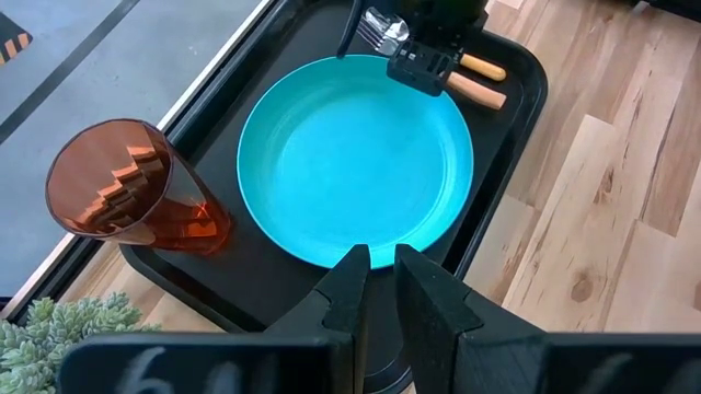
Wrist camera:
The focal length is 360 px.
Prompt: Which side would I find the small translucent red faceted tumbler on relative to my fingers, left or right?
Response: left

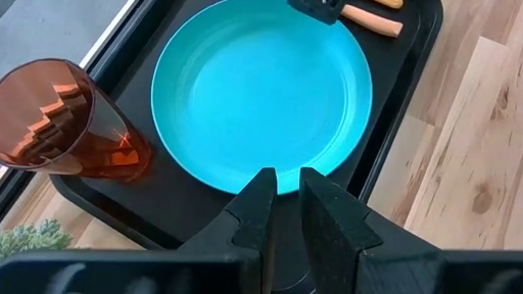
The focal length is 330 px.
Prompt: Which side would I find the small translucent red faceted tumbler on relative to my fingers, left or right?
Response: left

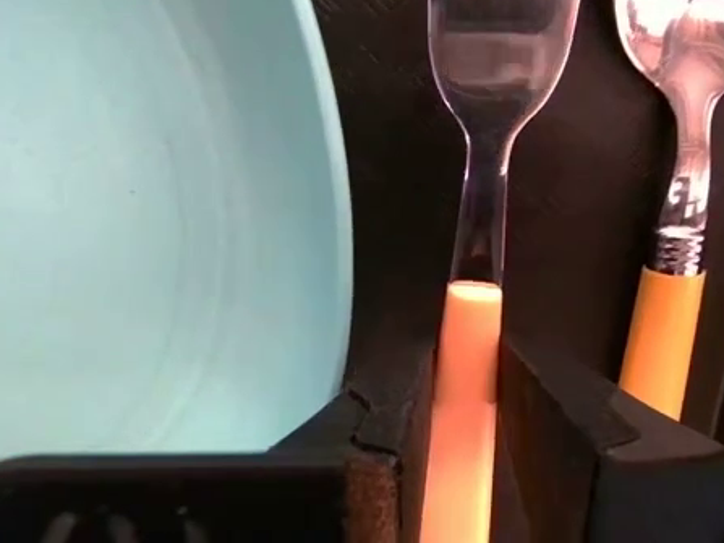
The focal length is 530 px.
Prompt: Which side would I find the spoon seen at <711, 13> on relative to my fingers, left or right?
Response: right

